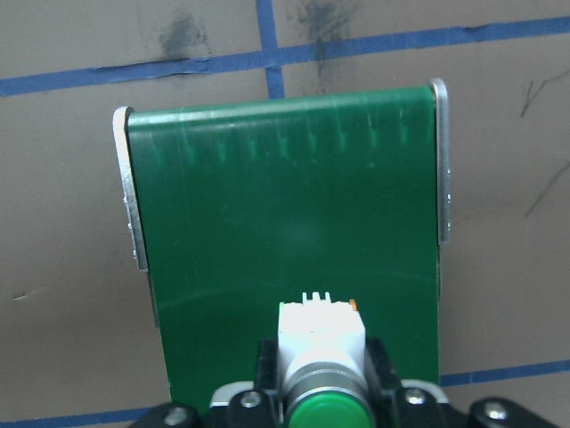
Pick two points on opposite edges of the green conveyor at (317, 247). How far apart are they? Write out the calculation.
Actual size ≈ 15.3 cm
Edge pixels: (139, 261), (437, 238)
Size in the image = √((437 − 139)² + (261 − 238)²) = 299 px
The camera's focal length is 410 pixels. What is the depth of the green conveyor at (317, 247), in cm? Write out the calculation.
Depth = focal length × actual size ÷ size in the image = 410 × 15.3 ÷ 299 = 21.0 cm
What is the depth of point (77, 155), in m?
0.269
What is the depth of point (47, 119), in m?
0.264
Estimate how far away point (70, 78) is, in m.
0.260
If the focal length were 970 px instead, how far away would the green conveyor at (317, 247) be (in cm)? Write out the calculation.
Depth = focal length × actual size ÷ size in the image = 970 × 15.3 ÷ 299 = 49.6 cm
